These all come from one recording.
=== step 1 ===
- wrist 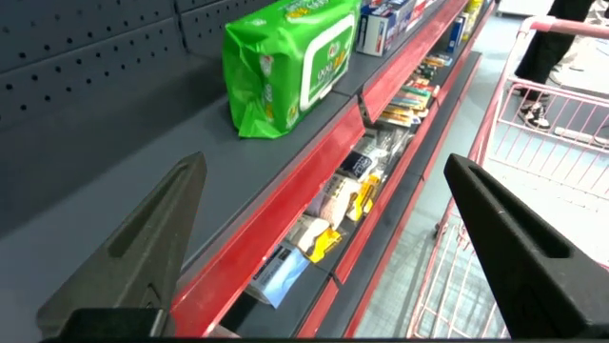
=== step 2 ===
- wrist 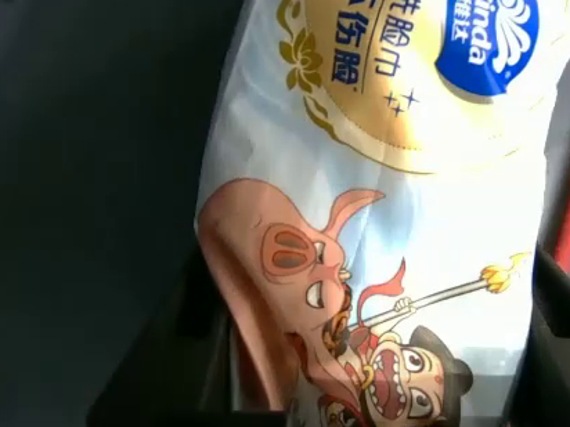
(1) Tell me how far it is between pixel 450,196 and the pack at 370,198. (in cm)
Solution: 1.5 cm
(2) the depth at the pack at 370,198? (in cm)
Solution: 8.9 cm
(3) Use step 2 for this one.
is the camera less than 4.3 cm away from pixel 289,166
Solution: No
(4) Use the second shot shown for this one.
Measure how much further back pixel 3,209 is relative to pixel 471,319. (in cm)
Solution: 18.2 cm
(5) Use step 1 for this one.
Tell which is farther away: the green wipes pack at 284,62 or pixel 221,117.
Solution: Pixel 221,117
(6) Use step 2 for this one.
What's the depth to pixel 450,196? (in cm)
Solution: 8.6 cm
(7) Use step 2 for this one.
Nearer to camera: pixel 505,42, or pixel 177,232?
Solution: Pixel 505,42
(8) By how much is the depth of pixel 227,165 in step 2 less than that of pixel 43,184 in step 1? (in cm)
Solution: 20.6 cm
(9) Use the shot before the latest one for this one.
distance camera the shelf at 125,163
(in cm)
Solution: 31.9 cm
